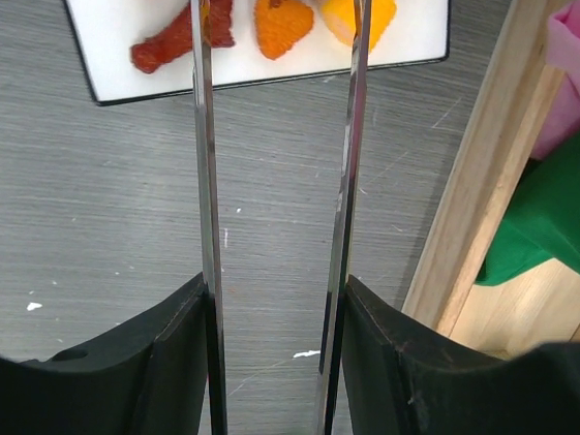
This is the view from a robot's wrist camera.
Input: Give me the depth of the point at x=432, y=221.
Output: Around 34.1 cm
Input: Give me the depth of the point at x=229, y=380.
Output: Around 37.4 cm
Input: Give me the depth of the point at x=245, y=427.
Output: Around 40.7 cm
